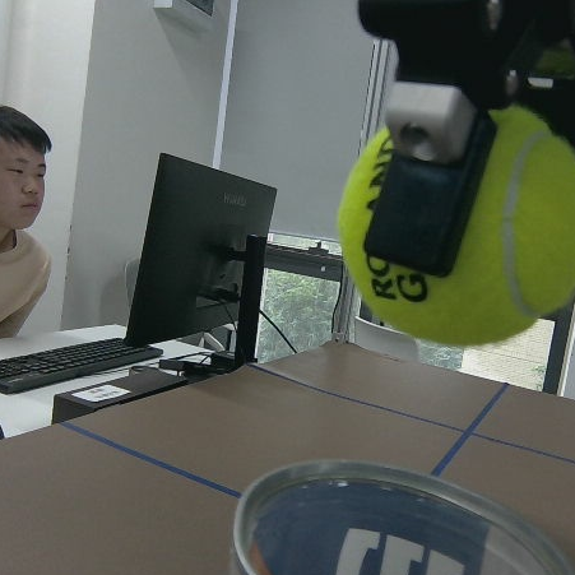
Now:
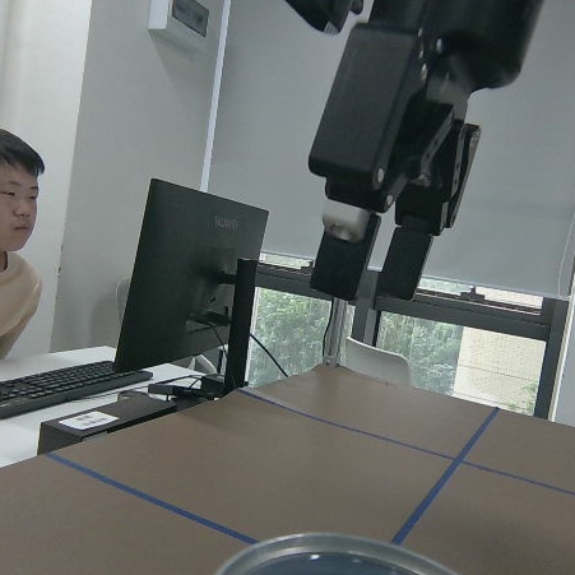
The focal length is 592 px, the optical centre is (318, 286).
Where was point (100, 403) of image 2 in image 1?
[111, 378]
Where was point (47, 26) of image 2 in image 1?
[53, 4]
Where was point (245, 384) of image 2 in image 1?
[255, 360]
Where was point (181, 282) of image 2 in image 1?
[191, 258]
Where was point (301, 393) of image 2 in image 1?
[311, 368]
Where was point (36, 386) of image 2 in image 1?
[48, 362]
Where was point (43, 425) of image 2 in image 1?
[57, 397]
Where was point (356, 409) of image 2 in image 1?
[365, 384]
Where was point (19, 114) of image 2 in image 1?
[26, 94]
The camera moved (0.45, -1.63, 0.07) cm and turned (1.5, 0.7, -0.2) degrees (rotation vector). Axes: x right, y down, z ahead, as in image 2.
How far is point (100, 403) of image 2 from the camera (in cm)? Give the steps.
Match in image 1: (111, 378)
Lens distortion: small
Corrected for the turn = (111, 378) rotated by (-1.5, -0.7, 0.2) degrees = (102, 394)
Disparity in y = 394 - 403 = -9 px, too small to triangulate
Depth by eye ≈ 119.6 cm
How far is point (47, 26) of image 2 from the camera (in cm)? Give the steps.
Match in image 1: (53, 4)
Lens distortion: small
Corrected for the turn = (53, 4) rotated by (-1.5, -0.7, 0.2) degrees = (48, 20)
Disparity in y = 20 - 26 = -6 px, too small to triangulate
Depth by eye ≈ 212.9 cm
